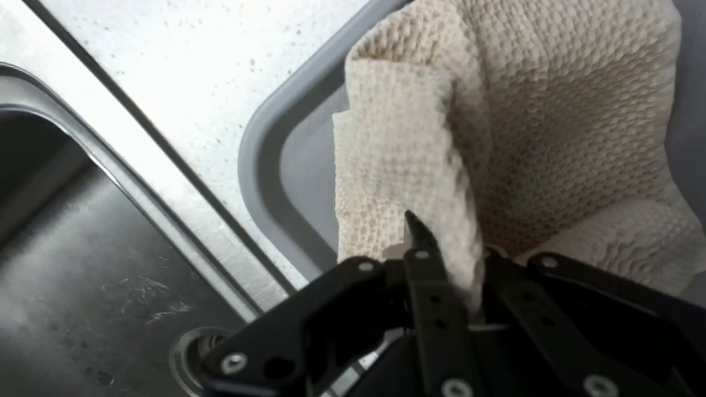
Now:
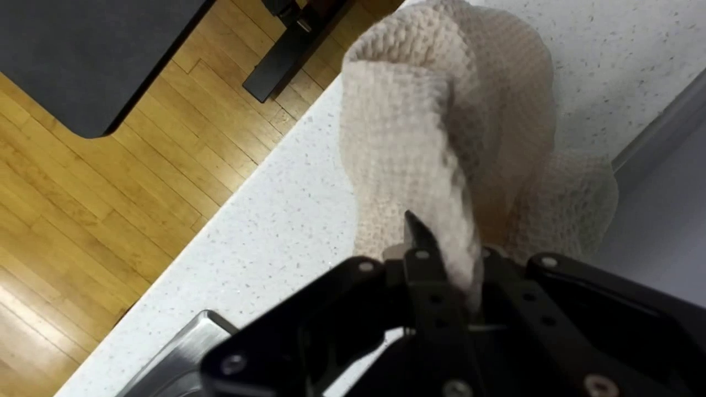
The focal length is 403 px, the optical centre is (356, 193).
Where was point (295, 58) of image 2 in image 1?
out of view
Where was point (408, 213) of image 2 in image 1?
moved
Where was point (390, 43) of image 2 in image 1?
moved
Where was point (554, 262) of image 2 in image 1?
on the gripper
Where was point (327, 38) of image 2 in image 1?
out of view
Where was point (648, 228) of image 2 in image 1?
out of view
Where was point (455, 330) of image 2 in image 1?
on the gripper
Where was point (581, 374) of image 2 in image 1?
on the gripper
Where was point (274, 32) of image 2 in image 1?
out of view
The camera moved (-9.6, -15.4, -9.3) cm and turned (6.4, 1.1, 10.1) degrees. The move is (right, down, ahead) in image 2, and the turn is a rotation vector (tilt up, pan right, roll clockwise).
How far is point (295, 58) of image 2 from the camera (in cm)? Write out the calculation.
Match in image 1: out of view, so can't triangulate
Depth by eye ≈ 103.5 cm
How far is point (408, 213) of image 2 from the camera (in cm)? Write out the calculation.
Match in image 1: it moved, so can't triangulate
Depth by eye ≈ 14.8 cm
